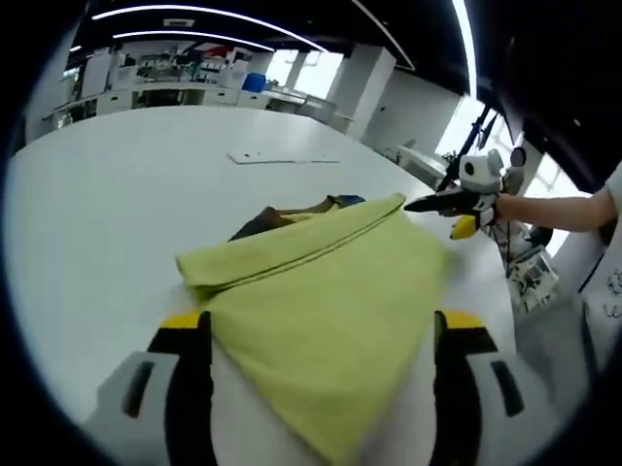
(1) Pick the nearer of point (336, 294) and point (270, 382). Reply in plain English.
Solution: It looks like point (270, 382) is nearer.
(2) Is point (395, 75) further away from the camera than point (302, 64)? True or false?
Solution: false
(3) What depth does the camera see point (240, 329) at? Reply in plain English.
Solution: Roughly 11.5 cm from the viewpoint.
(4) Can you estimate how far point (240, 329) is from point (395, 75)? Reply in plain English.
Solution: Somewhere around 600.0 cm.
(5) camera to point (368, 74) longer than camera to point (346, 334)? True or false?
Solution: true
